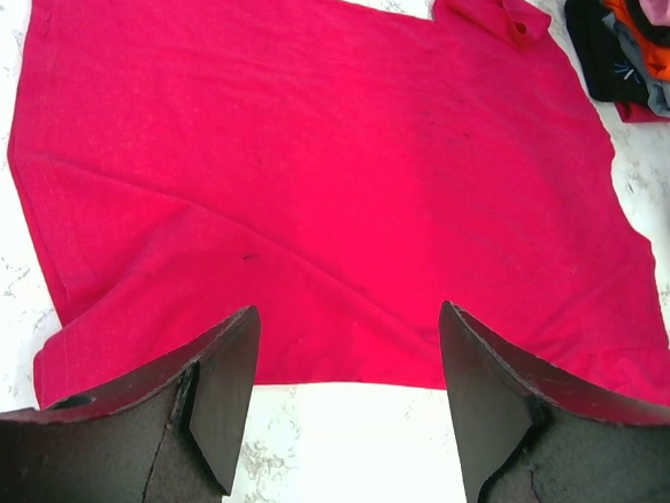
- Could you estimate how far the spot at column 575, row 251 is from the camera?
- Maybe 0.499m.
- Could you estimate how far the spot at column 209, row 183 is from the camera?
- Maybe 0.380m.
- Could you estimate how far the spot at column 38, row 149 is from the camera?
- Maybe 0.343m.
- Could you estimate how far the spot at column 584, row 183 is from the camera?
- Maybe 0.544m.
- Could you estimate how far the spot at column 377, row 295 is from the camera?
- Maybe 0.399m.
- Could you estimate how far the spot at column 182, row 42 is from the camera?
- Maybe 0.418m.
